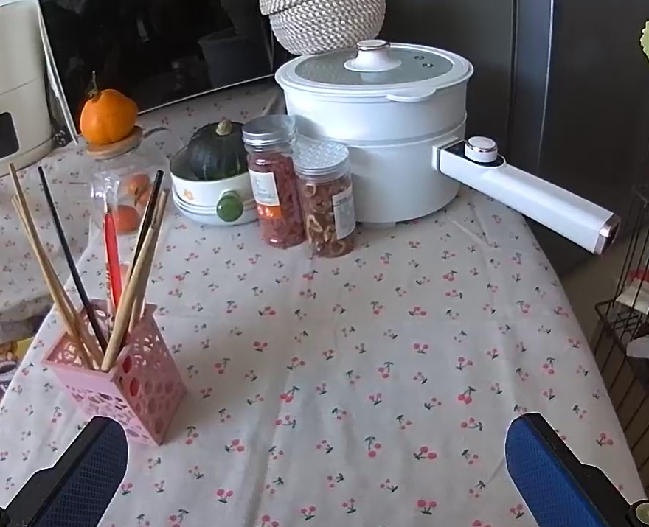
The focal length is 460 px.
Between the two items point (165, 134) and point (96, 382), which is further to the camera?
point (165, 134)

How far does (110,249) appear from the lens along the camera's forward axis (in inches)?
11.96

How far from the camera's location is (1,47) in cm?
52.9

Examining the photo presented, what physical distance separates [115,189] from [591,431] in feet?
2.019

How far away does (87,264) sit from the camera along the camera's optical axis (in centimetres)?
54.7

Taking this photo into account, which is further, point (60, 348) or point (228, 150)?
point (228, 150)

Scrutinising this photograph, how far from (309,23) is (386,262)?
315mm

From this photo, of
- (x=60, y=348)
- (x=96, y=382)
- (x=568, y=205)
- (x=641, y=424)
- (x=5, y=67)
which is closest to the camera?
(x=96, y=382)

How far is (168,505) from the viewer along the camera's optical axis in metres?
0.297

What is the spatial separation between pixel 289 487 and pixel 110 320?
0.192 meters

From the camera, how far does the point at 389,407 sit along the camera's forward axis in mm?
357

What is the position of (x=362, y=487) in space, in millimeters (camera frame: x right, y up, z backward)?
(28, -163, -302)

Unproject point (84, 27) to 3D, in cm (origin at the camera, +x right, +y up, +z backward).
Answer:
(-34.4, 34.8, -52.9)

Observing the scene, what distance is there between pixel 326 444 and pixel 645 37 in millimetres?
455

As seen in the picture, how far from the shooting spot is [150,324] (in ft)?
1.079

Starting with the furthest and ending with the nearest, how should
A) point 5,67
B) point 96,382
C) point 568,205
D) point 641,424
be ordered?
point 5,67 > point 641,424 > point 568,205 > point 96,382

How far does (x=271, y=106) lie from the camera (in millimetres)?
772

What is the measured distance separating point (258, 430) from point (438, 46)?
693 millimetres

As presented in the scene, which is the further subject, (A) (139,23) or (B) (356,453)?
(A) (139,23)

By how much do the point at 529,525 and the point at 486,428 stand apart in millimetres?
90

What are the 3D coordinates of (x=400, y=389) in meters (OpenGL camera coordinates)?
(0.065, -0.106, -0.370)

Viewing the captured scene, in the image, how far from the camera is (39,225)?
0.675 metres

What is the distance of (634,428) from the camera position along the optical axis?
461 mm
